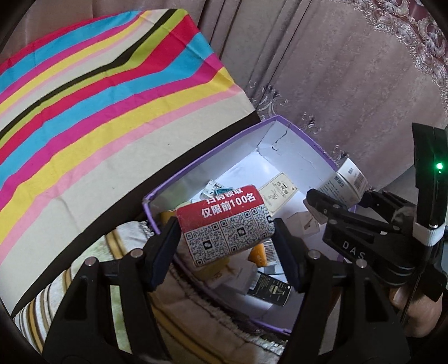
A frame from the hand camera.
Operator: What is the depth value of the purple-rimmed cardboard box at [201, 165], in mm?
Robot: Looks like 218 mm.
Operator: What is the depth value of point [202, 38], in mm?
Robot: Looks like 277 mm.
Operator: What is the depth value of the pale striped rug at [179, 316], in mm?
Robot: Looks like 93 mm.
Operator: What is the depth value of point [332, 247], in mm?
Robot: Looks like 112 mm.
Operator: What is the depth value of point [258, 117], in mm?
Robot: Looks like 310 mm.
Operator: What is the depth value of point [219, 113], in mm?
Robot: Looks like 276 mm.
